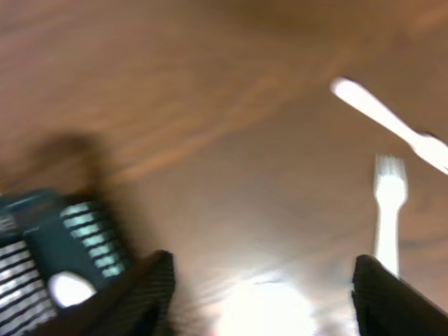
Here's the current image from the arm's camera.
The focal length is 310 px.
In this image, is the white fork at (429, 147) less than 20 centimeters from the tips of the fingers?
no
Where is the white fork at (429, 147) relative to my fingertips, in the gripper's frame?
right 18.5 centimeters / down 5.4 centimeters / forward 24.6 centimeters
